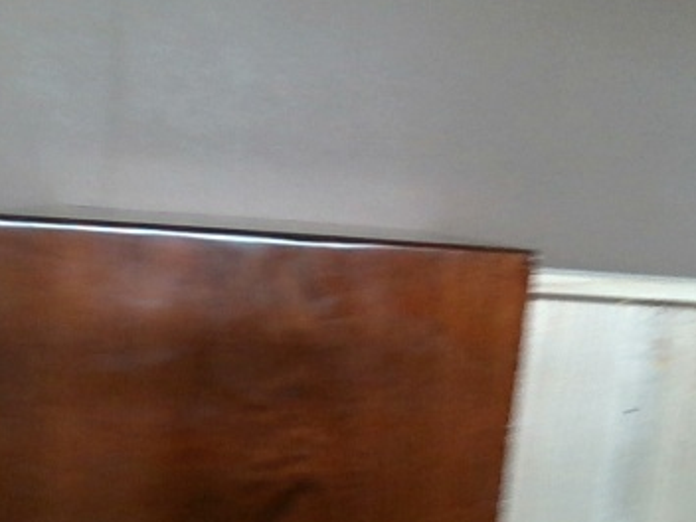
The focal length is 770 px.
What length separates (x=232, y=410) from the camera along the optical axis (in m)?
0.344

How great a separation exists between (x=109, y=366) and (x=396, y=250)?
13.9cm

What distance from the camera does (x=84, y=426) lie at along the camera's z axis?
0.332m

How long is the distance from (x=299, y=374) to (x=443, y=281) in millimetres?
79

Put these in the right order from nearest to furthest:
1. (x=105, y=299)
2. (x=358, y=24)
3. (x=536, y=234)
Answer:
(x=105, y=299), (x=358, y=24), (x=536, y=234)

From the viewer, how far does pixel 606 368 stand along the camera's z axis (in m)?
0.484

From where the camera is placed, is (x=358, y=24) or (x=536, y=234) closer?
(x=358, y=24)

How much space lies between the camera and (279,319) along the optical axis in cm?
34.5

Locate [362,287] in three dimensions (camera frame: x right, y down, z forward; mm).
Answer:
(6, 12, 351)

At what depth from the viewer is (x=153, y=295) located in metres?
0.333

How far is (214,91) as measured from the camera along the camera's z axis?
21.01 inches

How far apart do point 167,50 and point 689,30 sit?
14.72 inches

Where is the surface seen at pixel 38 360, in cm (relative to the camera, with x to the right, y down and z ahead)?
(-13.7, 4.4, 32.6)

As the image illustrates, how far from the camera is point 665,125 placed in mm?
597

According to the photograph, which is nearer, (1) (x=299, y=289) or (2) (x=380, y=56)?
(1) (x=299, y=289)

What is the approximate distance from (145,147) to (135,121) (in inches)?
0.72

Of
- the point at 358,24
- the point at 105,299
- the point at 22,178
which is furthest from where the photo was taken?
the point at 358,24

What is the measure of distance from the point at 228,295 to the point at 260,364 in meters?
0.035

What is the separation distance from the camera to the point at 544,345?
472 mm

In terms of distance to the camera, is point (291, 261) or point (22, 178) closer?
point (291, 261)

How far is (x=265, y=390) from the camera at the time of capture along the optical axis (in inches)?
13.64

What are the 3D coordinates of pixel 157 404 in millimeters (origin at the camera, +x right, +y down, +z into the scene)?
(-87, 65, 337)

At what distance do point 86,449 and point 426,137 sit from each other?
336mm
